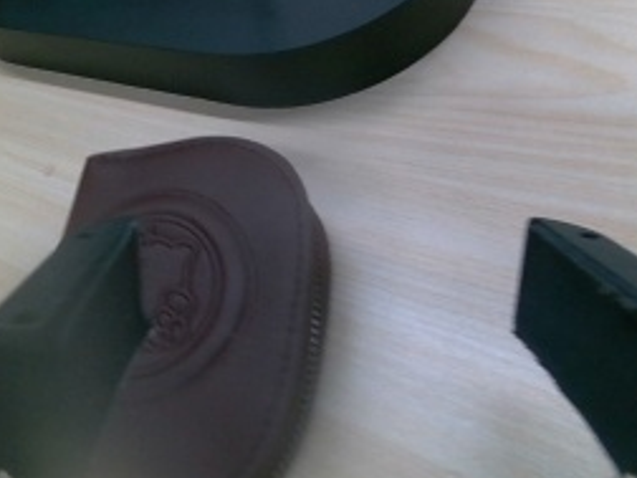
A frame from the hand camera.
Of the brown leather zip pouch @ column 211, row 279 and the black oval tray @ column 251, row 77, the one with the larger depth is the black oval tray.
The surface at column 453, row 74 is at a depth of 20 centimeters.
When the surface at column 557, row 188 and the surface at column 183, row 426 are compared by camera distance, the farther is the surface at column 557, row 188.
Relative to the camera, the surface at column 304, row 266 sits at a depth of 15 centimeters.
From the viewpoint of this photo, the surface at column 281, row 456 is 14 centimeters away.
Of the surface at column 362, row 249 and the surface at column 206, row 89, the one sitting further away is the surface at column 206, row 89.
